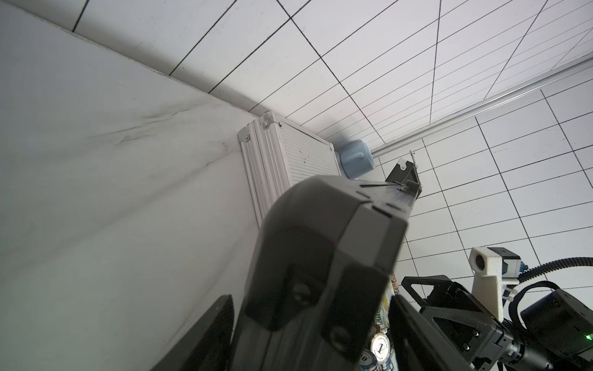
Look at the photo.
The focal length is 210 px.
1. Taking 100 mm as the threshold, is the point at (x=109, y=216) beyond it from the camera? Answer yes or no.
Yes
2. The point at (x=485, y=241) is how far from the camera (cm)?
65.7
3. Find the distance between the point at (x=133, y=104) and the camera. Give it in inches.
7.4
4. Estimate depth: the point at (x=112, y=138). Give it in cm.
16.5
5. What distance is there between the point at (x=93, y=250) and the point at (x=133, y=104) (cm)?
12.1
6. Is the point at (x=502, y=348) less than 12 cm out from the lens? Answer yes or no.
No
